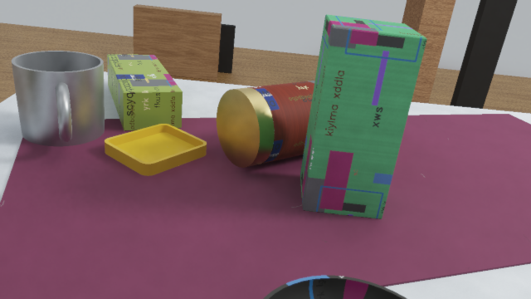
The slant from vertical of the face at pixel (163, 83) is 90 degrees.
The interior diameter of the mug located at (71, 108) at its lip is 7cm.
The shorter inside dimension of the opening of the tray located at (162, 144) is 6cm.
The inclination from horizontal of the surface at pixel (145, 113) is 90 degrees.
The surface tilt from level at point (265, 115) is 52 degrees.
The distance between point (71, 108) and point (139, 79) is 10cm.
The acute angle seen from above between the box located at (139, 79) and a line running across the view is 67 degrees.
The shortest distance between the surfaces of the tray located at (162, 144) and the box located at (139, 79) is 1cm.
